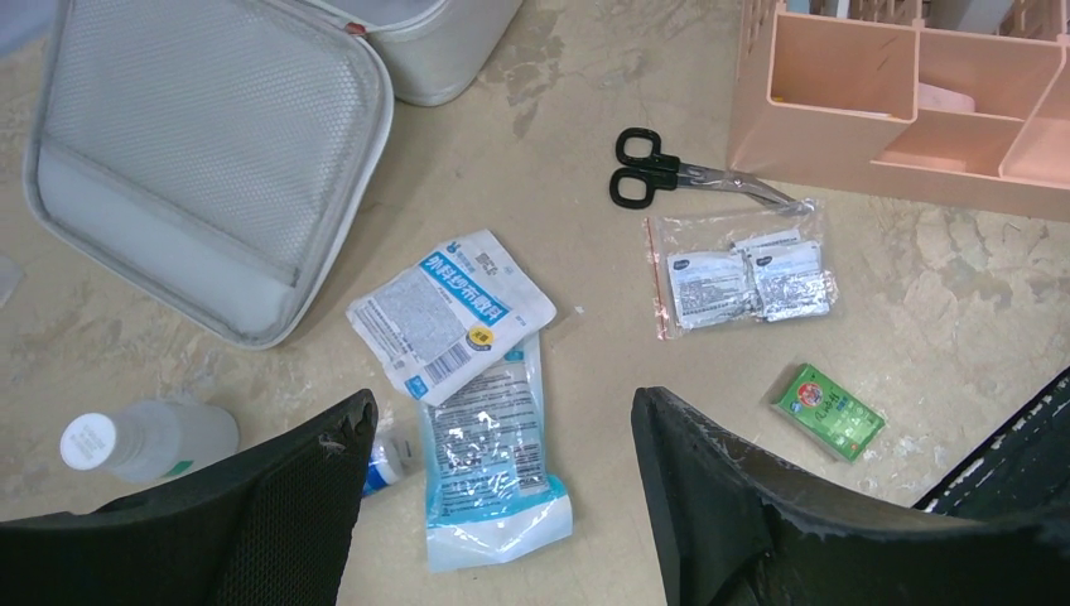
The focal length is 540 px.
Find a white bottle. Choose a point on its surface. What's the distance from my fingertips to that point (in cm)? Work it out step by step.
Where the fingertips would meet: at (514, 400), depth ≈ 14.8 cm
White bottle: at (154, 441), depth ≈ 29.8 cm
Forward = object depth - fingertip depth = 29.8 - 14.8 = 15.0 cm
Right of the fingertips ≈ -20.8 cm
Down from the fingertips ≈ 4.9 cm
Total distance = √(forward² + right² + down²) = √(15.0² + (-20.8)² + 4.9²) = 26.1 cm
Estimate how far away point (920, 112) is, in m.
0.34
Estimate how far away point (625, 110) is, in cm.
41.0
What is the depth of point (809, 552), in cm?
6.3
